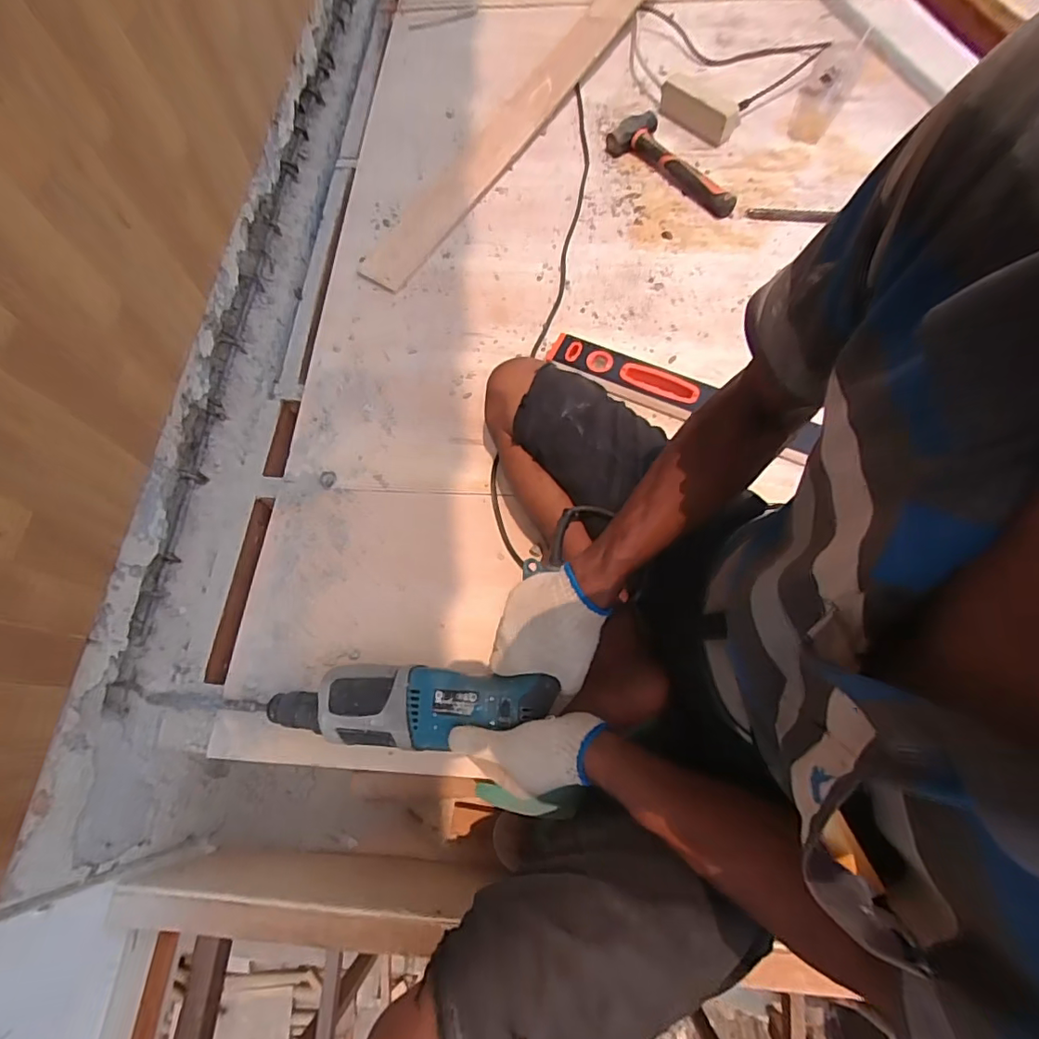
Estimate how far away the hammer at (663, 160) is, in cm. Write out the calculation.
Edges: (612, 128), (737, 202)
True size across the line of sight ≈ 27.7 cm
Size in the image = √((737 − 612)² + (202 − 128)²) = 145 px
Focal length ≈ 530 px
Depth = focal length × true size ÷ size in the image = 530 × 27.7 ÷ 145 = 101.2 cm
